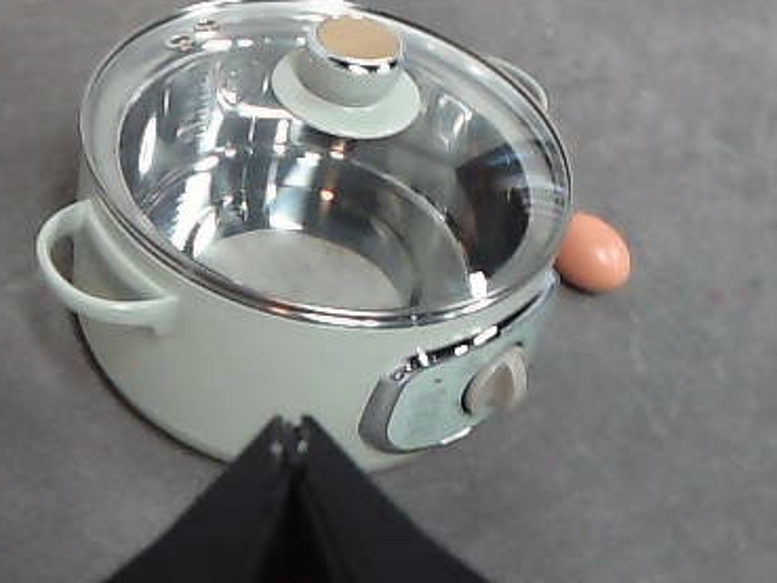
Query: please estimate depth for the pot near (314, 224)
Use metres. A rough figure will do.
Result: 0.59 m.
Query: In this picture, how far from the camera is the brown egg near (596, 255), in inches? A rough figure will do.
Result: 24 in.
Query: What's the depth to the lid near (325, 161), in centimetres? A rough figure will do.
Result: 57 cm.
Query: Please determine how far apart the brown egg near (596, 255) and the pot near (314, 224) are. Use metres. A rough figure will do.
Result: 0.18 m.
